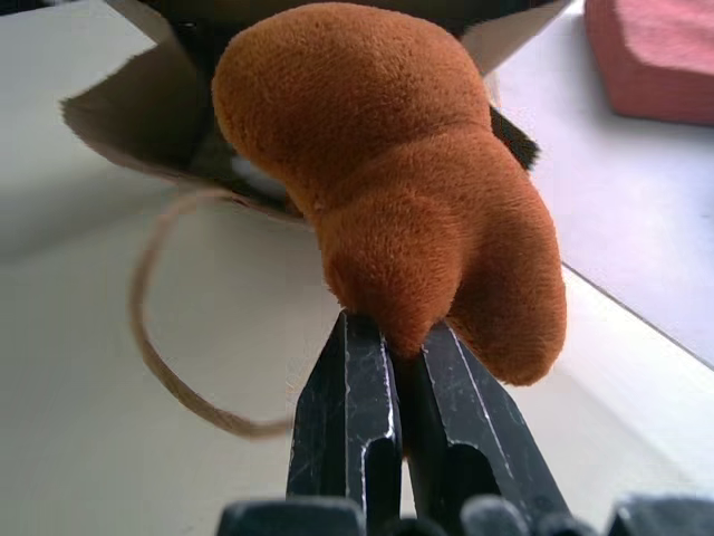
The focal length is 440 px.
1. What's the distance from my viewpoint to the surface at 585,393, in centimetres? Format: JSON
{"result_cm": 21.2}
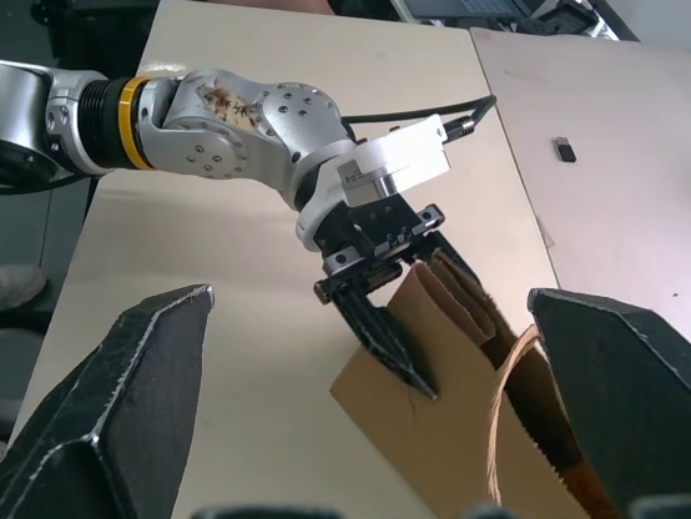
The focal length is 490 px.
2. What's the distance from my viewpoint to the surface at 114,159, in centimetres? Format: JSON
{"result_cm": 30.6}
